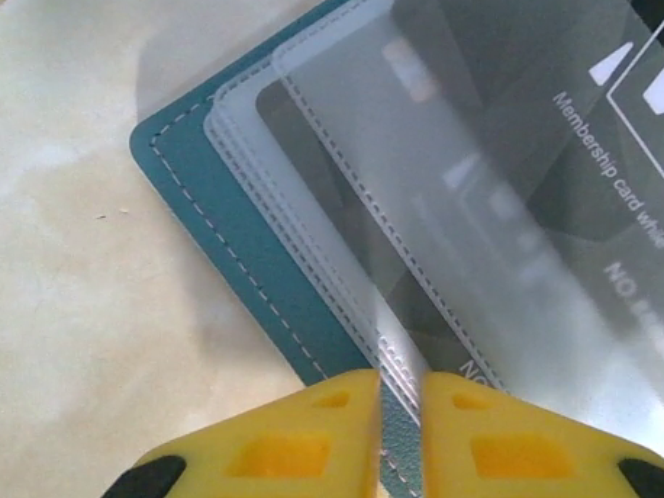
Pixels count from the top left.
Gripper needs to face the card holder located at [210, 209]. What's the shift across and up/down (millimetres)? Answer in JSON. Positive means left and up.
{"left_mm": 31, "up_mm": 29}

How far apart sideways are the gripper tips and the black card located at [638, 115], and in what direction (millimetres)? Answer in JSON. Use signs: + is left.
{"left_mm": -36}

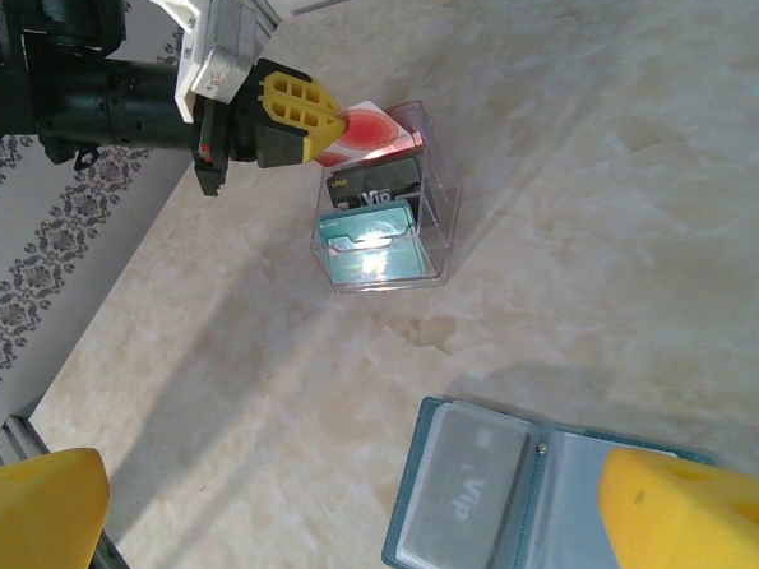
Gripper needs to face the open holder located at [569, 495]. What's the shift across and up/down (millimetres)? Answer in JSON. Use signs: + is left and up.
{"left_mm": -113, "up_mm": -137}

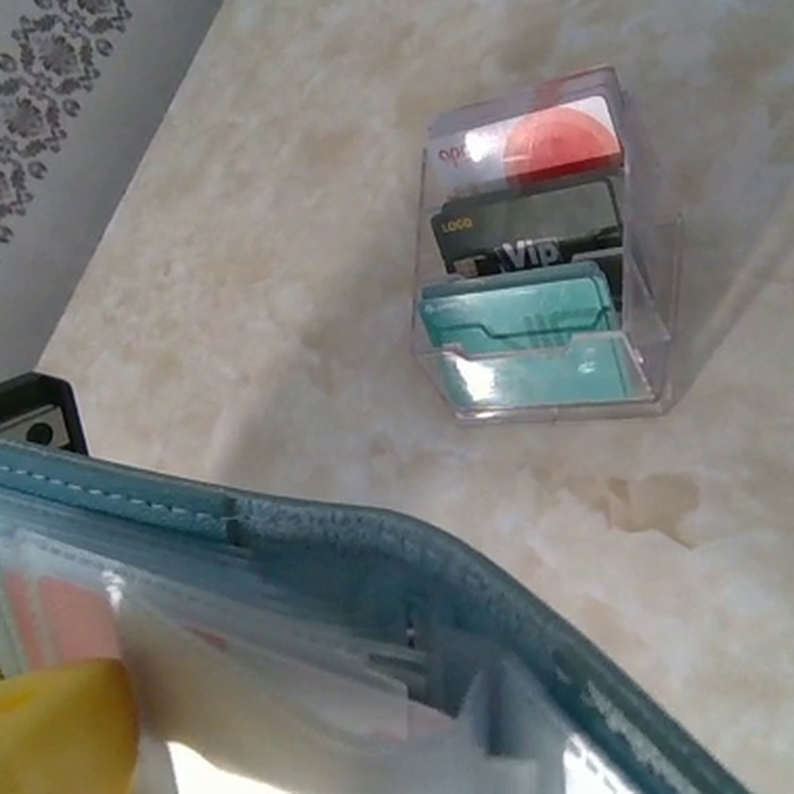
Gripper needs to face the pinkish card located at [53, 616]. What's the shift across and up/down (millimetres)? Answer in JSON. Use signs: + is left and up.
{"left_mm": 51, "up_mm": 5}

